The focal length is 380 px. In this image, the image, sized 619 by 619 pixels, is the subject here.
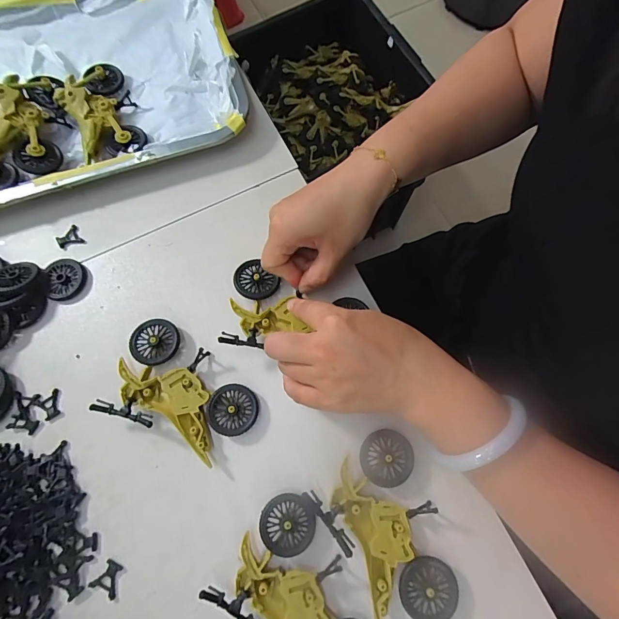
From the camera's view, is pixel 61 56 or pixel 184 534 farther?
pixel 61 56

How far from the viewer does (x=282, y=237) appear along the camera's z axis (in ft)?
0.916

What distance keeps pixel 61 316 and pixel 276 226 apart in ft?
0.666

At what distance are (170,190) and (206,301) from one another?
11.7 centimetres

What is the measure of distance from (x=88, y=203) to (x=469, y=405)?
363mm

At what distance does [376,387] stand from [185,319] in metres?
0.173

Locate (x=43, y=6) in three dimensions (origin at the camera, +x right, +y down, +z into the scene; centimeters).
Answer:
(-28.6, -32.6, 41.2)

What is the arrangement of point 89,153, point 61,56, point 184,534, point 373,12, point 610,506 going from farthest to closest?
point 373,12, point 61,56, point 89,153, point 184,534, point 610,506

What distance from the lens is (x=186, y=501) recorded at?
0.281m

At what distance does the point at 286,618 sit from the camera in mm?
248

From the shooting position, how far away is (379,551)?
0.257 metres

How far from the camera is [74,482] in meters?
0.284

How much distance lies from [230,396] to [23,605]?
0.190 m

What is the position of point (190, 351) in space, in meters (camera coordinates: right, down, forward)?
(-0.098, 0.035, 0.314)

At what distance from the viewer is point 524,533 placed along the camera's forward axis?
0.762 feet

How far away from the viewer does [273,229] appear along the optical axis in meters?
0.281

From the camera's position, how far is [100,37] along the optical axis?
418 millimetres

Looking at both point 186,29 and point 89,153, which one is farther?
point 186,29

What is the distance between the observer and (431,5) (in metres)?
1.516

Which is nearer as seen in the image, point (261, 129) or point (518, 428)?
point (518, 428)

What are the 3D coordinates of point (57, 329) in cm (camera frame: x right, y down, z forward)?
(-21.1, 1.7, 32.2)

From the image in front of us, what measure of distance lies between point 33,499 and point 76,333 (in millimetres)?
124

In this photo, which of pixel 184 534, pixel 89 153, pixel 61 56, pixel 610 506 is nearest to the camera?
pixel 610 506
